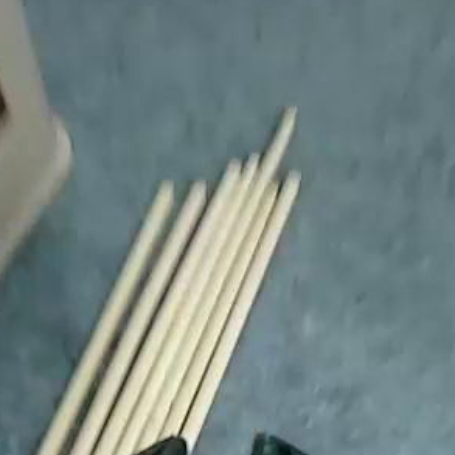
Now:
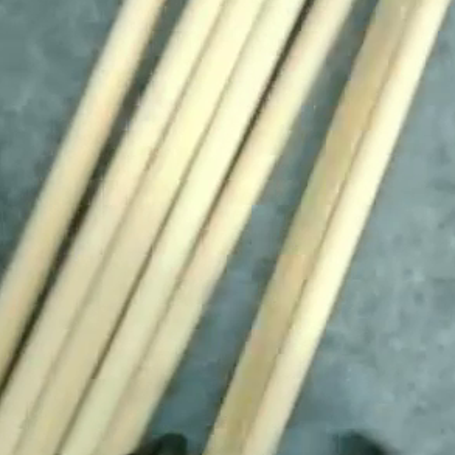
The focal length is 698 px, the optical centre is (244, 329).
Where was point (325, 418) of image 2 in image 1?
[233, 436]
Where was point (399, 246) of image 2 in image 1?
[267, 352]
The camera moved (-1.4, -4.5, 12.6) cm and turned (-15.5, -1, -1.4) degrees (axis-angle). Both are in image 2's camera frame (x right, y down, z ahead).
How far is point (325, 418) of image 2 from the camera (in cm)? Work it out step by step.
Same point in image 1: (233, 436)
Lens distortion: small
With the camera's turn undone = (233, 436) rotated by (15.5, 1, 1.4) degrees = (245, 246)
Disparity in y = 246 - 418 = -172 px
Pixels from centre = 246 - 329 = -83 px
Depth = (focal length * move down - pixels from centre * move ahead) / disparity = (698 * (-4.5) - (-83) * 12.6) / (-172) = (-3141 - (-1045.8)) / (-172) = -2095.2 / (-172) = 12.2 cm
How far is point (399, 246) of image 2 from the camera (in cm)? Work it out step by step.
Same point in image 1: (267, 352)
Lens distortion: small
With the camera's turn undone = (267, 352) rotated by (15.5, 1, 1.4) degrees = (282, 161)
Disparity in x = 282 - 399 = -117 px
Pixels from centre = 282 - 244 = 38 px
Depth = (focal length * move right - pixels from centre * move ahead) / disparity = (698 * (-1.4) - 38 * 12.6) / (-117) = (-977.2 - 478.8) / (-117) = -1456 / (-117) = 12.4 cm
